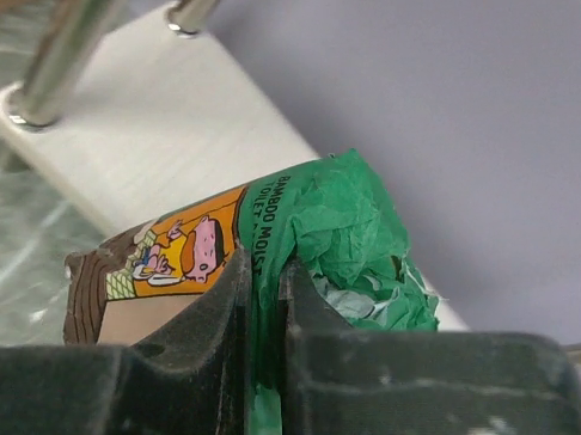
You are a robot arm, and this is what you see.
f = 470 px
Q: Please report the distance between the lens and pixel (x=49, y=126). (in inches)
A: 11.3 in, roughly.
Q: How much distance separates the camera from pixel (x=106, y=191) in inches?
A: 11.7 in or so.
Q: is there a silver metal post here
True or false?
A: true
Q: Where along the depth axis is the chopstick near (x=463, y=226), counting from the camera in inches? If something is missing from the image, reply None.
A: None
